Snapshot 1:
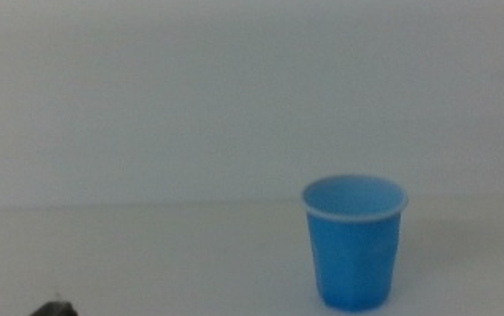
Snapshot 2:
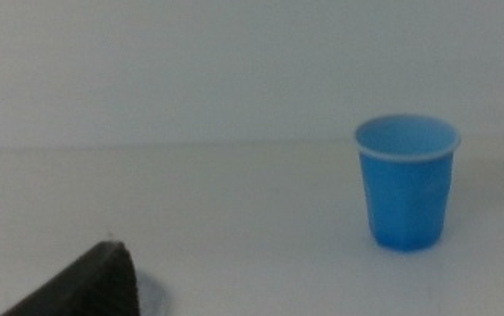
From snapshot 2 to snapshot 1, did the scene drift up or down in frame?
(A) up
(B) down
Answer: B
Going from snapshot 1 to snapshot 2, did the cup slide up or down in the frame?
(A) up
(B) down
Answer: A
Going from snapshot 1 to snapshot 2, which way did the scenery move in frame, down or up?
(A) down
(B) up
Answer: B
